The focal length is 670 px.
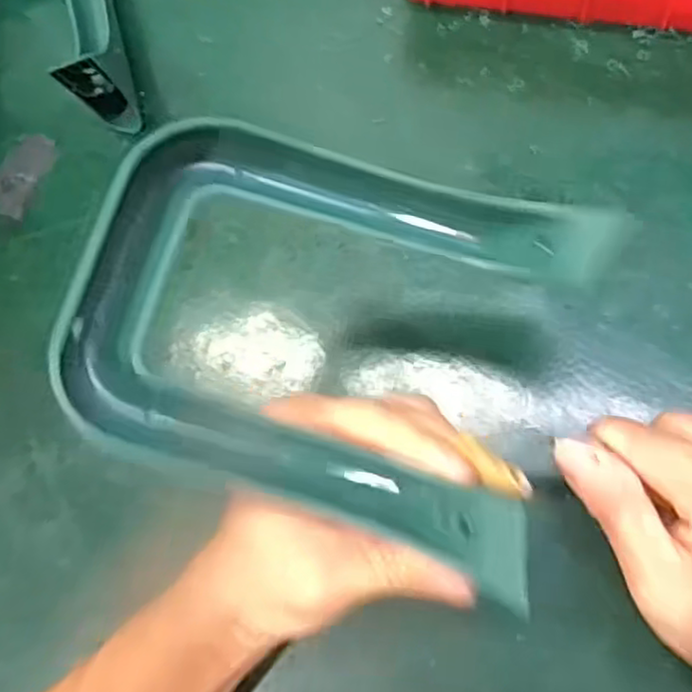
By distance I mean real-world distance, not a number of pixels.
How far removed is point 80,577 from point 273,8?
329 mm

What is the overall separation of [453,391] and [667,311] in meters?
0.12

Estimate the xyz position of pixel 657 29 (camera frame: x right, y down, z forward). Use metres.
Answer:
(0.182, -0.185, 0.350)

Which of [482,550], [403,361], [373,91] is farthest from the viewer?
[373,91]

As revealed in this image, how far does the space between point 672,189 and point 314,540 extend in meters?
0.25

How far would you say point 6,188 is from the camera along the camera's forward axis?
1.359ft

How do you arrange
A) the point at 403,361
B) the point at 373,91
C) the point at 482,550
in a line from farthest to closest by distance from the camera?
the point at 373,91 > the point at 403,361 > the point at 482,550

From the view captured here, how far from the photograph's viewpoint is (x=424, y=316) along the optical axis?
345mm

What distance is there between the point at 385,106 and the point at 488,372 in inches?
6.58

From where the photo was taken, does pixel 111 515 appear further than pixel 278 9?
No

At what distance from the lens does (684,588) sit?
0.716 ft

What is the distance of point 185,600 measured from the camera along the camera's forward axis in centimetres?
27.7

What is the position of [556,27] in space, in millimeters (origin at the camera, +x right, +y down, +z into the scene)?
(126, -190, 366)

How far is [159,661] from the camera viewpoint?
0.28m

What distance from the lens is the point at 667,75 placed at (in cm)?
34.4

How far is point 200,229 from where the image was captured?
1.276 feet

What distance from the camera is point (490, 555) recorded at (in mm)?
214

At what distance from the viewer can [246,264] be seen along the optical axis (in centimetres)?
37.3

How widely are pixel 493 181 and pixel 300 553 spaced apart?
21.5cm

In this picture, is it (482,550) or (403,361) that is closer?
(482,550)

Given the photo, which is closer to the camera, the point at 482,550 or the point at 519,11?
the point at 482,550

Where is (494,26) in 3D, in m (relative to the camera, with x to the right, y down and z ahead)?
(0.089, -0.192, 0.375)

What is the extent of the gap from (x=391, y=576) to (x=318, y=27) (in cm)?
31.7
